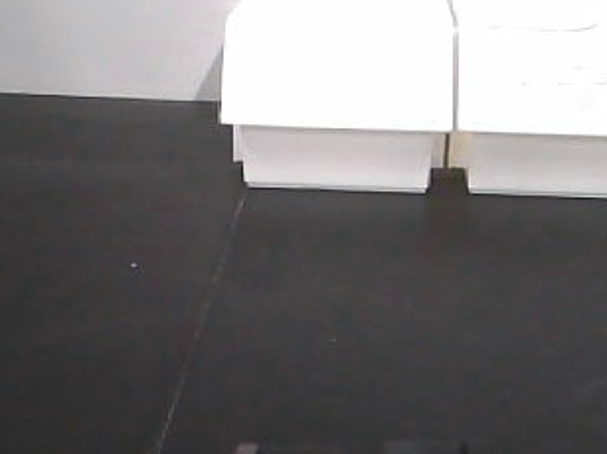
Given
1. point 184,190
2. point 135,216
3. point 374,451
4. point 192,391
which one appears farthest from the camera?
point 184,190

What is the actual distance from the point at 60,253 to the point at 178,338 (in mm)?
126

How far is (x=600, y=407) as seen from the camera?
1.426ft

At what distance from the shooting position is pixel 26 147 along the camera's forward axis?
2.457 ft

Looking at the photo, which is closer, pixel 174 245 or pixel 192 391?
pixel 192 391

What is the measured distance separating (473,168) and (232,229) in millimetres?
173

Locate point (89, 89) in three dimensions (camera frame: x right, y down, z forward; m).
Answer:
(-0.186, -0.120, 0.873)

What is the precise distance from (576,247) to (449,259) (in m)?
0.082

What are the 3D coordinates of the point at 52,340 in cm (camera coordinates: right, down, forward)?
(-12.4, 5.7, 48.9)

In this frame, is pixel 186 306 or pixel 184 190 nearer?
pixel 186 306

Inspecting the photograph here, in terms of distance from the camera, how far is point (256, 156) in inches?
26.38

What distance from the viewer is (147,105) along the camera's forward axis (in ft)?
2.788

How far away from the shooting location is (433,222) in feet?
2.057

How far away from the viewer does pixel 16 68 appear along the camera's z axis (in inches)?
34.21

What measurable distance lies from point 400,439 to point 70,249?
26.1 cm

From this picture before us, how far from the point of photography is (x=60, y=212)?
637 millimetres

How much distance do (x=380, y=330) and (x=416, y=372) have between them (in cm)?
4.2

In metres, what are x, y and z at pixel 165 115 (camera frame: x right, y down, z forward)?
(-0.115, -0.093, 0.827)

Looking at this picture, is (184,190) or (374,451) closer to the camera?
(374,451)

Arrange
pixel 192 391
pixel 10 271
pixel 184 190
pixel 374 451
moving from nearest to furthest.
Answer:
pixel 374 451
pixel 192 391
pixel 10 271
pixel 184 190

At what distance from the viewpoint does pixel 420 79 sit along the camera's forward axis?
64.5cm

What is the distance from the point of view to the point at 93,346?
0.483m

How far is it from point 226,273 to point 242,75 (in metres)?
0.157
